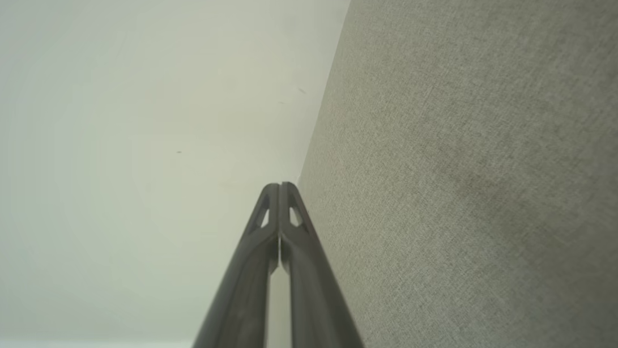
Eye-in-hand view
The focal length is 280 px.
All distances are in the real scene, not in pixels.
A straight line from point [489, 46] to point [549, 257] would be 11 cm long.
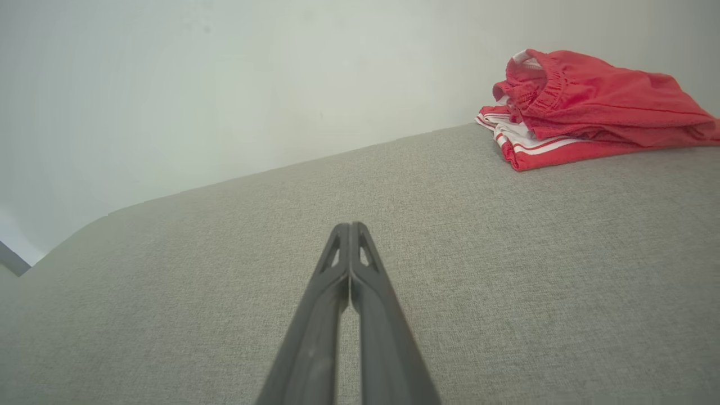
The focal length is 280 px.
A straight line from point [160, 30] to point [112, 114] would be 24 cm long.
